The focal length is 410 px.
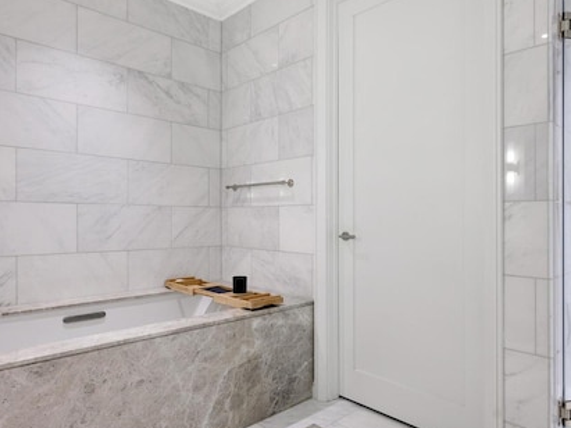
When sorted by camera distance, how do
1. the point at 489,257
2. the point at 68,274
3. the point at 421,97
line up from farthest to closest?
1. the point at 68,274
2. the point at 421,97
3. the point at 489,257

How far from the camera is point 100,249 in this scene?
2449mm

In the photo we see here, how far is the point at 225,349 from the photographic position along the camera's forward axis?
1.89m

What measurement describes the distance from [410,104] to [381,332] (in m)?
1.15

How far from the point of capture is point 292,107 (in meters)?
2.44

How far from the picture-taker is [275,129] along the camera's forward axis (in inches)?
101

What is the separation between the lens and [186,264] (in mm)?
2821

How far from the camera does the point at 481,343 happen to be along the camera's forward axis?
67.1 inches

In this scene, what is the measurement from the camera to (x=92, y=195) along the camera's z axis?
2414mm

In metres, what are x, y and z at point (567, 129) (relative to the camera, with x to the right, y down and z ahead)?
(1.08, -0.32, 1.55)

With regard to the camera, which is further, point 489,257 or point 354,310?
point 354,310

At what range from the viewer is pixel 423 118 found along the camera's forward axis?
6.23 feet

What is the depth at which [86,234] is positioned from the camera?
2.39 m

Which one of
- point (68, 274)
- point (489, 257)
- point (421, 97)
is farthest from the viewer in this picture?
point (68, 274)

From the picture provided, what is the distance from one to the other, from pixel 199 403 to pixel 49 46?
78.4 inches

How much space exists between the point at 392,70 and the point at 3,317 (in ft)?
7.33

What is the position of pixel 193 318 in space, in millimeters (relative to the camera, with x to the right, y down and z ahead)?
(-416, 479, 1891)

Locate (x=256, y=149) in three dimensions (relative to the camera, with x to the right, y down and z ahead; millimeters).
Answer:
(-188, -421, 2701)

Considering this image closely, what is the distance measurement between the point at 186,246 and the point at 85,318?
77cm

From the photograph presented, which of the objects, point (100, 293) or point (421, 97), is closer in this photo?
point (421, 97)

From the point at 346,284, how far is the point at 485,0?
1458 millimetres

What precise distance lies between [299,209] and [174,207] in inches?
35.0

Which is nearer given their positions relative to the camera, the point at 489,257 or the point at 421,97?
the point at 489,257
